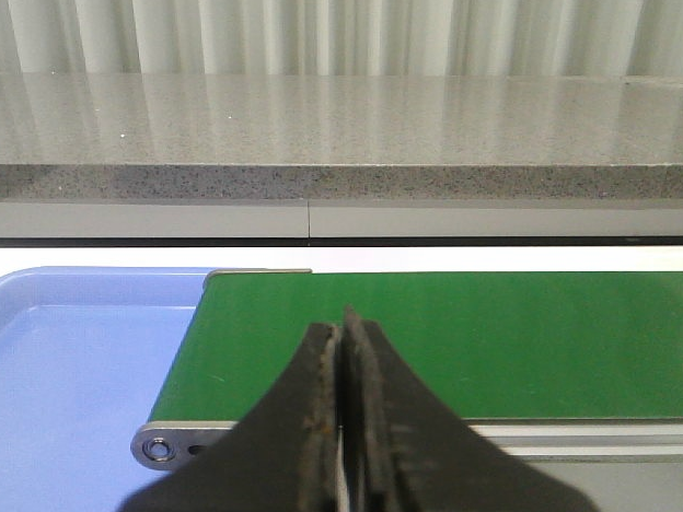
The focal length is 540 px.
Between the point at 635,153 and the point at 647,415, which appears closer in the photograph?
the point at 647,415

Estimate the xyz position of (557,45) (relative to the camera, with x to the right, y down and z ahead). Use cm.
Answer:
(41.5, -40.5, 102.5)

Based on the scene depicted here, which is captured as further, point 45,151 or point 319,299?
point 45,151

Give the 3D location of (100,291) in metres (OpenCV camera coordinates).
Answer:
(-0.212, 0.031, 0.476)

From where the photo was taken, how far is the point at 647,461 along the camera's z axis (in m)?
0.281

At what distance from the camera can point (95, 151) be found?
583 millimetres

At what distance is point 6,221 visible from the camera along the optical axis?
58.0 cm

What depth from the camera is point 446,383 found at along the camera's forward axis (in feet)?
0.967

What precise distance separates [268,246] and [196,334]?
10.62 inches

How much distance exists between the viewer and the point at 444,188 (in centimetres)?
56.9

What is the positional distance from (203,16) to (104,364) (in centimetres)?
76.6

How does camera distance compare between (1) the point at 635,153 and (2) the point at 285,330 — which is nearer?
(2) the point at 285,330

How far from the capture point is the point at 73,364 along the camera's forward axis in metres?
0.410

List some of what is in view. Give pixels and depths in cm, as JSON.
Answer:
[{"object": "light blue tray", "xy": [77, 369], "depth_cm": 40.5}]

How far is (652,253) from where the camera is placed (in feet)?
1.799

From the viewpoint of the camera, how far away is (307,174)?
0.558m

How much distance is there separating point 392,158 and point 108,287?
307 millimetres

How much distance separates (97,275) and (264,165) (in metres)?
0.190
